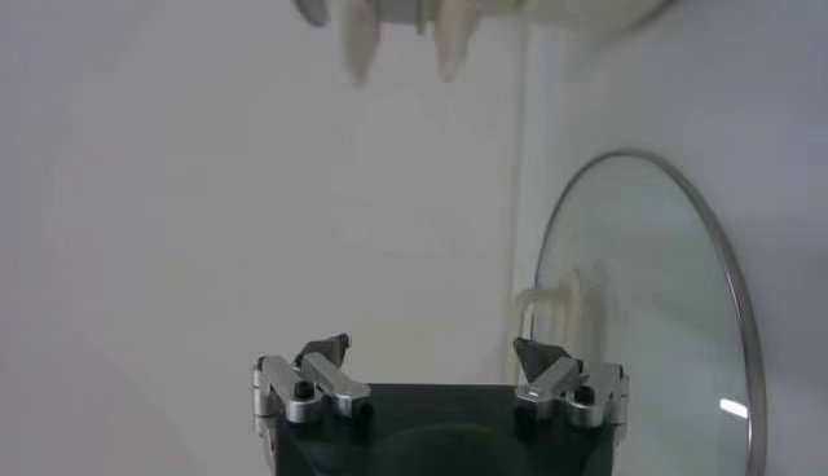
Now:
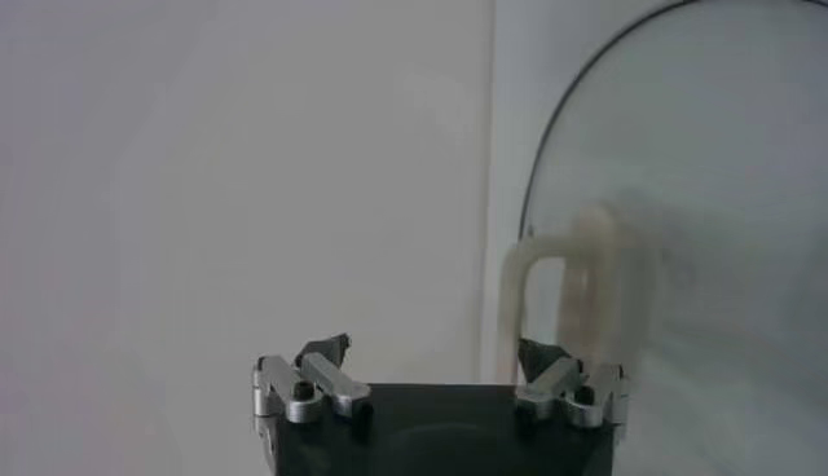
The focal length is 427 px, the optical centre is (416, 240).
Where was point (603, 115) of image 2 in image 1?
[585, 210]
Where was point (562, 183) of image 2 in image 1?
[562, 252]
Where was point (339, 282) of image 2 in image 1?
[395, 321]
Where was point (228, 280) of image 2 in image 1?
[310, 313]
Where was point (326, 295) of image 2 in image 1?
[384, 330]
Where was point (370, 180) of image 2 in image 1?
[424, 242]
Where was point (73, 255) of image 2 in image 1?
[203, 287]
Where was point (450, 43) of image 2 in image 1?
[489, 143]
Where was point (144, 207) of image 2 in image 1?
[256, 255]
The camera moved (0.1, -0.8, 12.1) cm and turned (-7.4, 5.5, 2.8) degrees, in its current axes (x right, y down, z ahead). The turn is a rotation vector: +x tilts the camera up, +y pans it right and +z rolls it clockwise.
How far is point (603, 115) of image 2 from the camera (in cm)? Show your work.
Same point in image 1: (585, 210)
Lens distortion: small
With the camera's turn undone = (585, 210) rotated by (7.4, -5.5, -2.8) degrees = (539, 148)
Parallax in x = 539 − 603 = -64 px
Pixels from centre = 539 − 416 = 123 px
Depth = (focal length × move right − pixels from centre × move ahead) / parallax = (427 × 0.1 − 123 × 12.1) / (-64) = (42.7 − 1488.3) / (-64) = -1445.6 / (-64) = 22.6 cm
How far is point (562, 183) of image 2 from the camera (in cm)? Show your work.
Same point in image 1: (562, 252)
Lens distortion: small
With the camera's turn undone = (562, 252) rotated by (7.4, -5.5, -2.8) degrees = (517, 191)
Parallax in x = 517 − 562 = -45 px
Pixels from centre = 517 − 416 = 101 px
Depth = (focal length × move right − pixels from centre × move ahead) / parallax = (427 × 0.1 − 101 × 12.1) / (-45) = (42.7 − 1222.1) / (-45) = -1179.4 / (-45) = 26.2 cm
